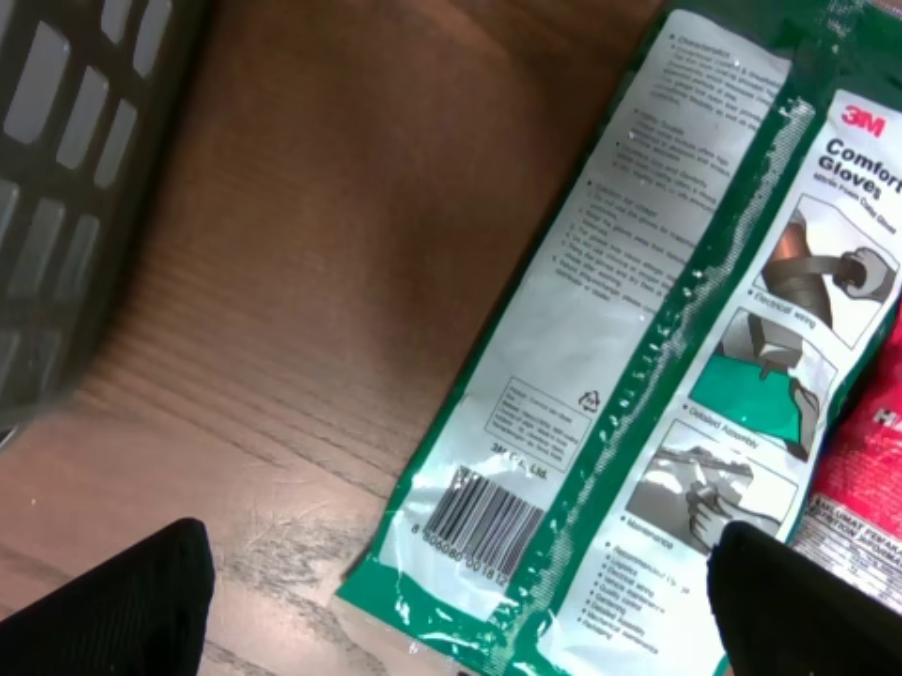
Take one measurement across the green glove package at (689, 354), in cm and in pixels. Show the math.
Real size ≈ 12.5 cm
Edges: (524, 263), (823, 428)
Size in the image = sqrt((823 - 524)^2 + (428 - 263)^2) = 342 px
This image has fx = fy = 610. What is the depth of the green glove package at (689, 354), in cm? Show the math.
Distance = focal length * real size / size in the image = 610 * 12.5 / 342 = 22.3 cm
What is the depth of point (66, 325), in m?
0.20
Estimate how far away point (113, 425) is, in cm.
23.0
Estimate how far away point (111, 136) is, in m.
0.18
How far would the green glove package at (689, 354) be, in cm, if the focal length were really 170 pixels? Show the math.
Distance = focal length * real size / size in the image = 170 * 12.5 / 342 = 6.2 cm
